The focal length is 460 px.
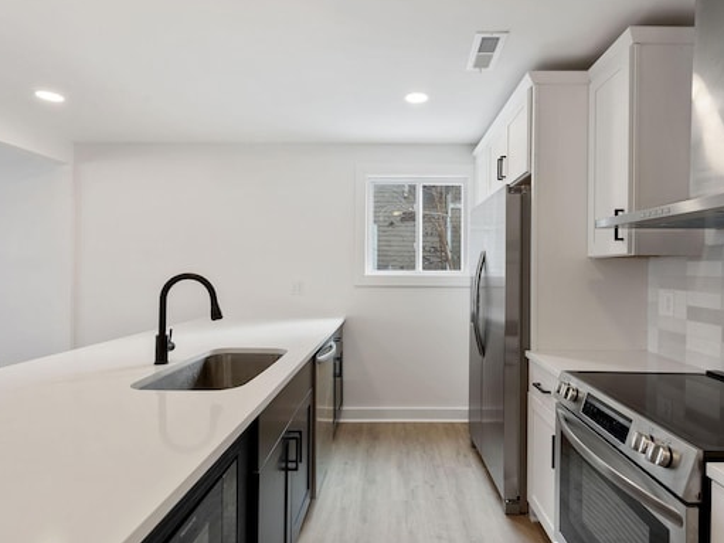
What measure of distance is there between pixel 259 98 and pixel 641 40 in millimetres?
2080

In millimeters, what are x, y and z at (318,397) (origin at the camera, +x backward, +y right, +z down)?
(-2404, -222, 654)

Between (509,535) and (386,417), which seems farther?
(386,417)

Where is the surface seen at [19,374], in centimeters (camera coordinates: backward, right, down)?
(-170, -120, 36)

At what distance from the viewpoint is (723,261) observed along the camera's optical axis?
172 cm

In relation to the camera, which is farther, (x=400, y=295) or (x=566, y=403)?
(x=400, y=295)

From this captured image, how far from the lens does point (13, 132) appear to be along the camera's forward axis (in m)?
3.48

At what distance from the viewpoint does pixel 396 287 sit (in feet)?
12.5

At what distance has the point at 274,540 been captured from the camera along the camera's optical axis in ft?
5.29

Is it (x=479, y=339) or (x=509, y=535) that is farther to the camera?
(x=479, y=339)

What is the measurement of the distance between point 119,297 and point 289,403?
2.82 meters

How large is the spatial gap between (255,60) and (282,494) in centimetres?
202

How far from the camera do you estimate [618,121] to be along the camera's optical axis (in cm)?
192

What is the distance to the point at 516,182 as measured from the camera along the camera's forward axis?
8.30 ft

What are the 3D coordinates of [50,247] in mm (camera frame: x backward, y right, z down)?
(-3984, -2570, -200)

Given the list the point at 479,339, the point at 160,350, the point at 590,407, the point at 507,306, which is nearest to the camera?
the point at 590,407

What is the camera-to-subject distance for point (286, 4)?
6.14 feet

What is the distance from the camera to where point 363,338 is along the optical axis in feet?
12.5

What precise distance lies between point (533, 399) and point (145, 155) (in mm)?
3554

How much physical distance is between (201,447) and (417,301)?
9.56 feet

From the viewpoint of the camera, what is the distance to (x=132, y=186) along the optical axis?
397 centimetres

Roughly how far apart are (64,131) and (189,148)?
89 cm

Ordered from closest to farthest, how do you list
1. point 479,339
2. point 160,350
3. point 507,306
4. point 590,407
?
point 590,407 → point 160,350 → point 507,306 → point 479,339
